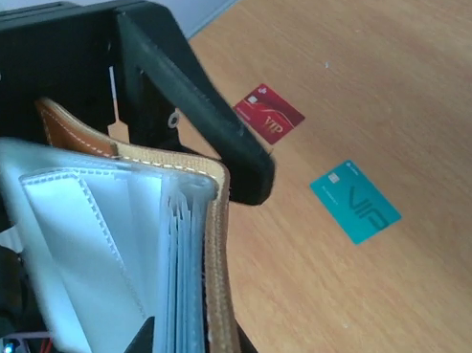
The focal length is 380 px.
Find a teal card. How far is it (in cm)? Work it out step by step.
Location: (355, 203)
Edges: (331, 171), (379, 232)
Span in pixels = √((379 − 331)² + (232 − 171)²) = 78 px
Real span ≈ 8.2 cm
Distance from the camera = focal length × real span / span in pixels = 380 × 8.2 / 78 = 39.9 cm
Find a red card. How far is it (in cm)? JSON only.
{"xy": [268, 114], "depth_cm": 47.7}
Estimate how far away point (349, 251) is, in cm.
37.7
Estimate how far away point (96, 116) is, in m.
0.15
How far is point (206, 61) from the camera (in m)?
0.55
